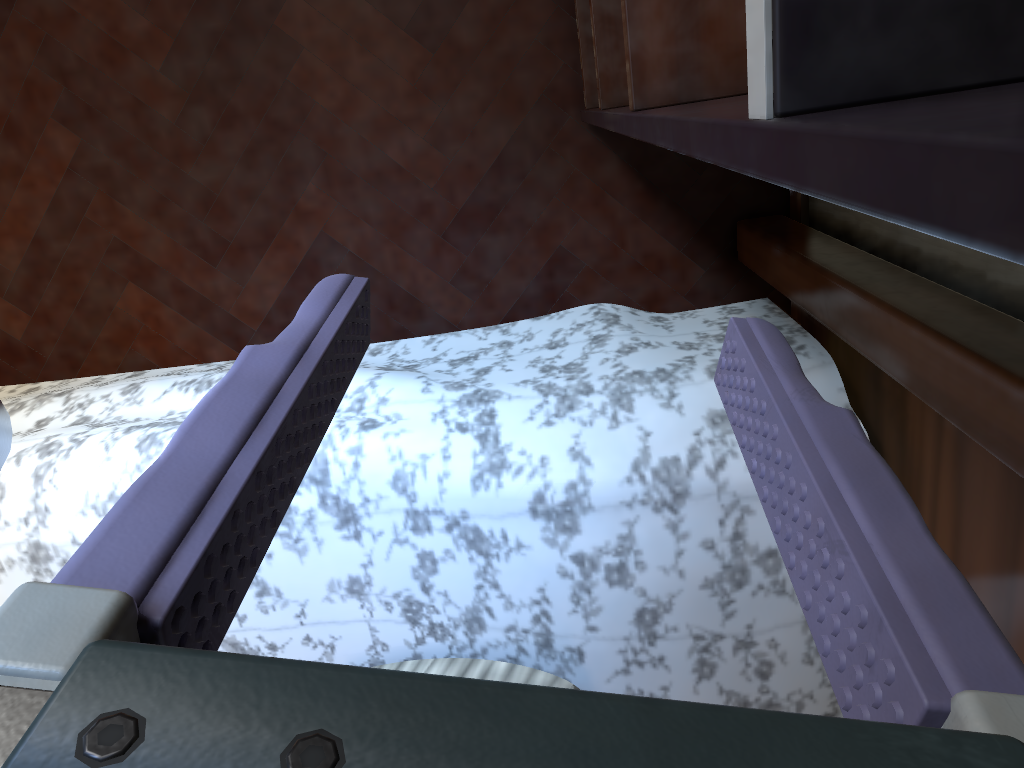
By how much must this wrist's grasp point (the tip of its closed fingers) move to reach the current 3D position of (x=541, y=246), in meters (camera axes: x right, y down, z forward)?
(0.044, -0.227, 1.097)

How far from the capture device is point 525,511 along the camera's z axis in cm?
77.6

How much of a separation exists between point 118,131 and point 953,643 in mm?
1418

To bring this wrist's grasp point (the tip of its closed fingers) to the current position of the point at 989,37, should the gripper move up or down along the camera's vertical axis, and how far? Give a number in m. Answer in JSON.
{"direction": "up", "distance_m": 0.089}

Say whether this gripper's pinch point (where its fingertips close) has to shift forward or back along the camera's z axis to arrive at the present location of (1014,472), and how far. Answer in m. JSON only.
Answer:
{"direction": "forward", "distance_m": 0.399}

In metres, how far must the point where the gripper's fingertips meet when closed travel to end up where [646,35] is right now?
0.455

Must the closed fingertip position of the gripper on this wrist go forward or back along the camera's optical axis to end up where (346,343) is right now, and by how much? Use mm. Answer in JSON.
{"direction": "back", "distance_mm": 24}

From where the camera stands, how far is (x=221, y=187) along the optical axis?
124.8 cm

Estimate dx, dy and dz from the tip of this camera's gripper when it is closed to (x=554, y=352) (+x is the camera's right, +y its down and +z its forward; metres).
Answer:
(0.049, -0.029, 0.798)

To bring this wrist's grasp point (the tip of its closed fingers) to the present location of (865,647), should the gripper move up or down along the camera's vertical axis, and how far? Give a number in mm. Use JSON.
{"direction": "down", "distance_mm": 45}

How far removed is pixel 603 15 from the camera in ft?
2.664

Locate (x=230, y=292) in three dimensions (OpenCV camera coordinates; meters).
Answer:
(-0.510, -0.166, 1.314)

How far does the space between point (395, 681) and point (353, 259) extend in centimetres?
127.7

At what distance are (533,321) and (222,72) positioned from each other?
66.1cm

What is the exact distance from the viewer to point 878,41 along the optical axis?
0.213 metres

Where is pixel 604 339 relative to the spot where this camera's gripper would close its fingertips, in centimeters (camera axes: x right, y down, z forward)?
(11.5, -4.6, 79.4)

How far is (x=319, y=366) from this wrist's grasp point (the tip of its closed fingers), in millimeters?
58

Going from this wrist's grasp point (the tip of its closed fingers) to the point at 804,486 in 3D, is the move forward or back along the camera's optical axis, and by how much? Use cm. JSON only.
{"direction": "back", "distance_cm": 5.5}

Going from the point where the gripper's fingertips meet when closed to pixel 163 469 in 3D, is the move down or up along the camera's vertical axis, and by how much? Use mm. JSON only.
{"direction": "down", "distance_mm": 24}

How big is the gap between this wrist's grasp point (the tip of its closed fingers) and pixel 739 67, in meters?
0.468
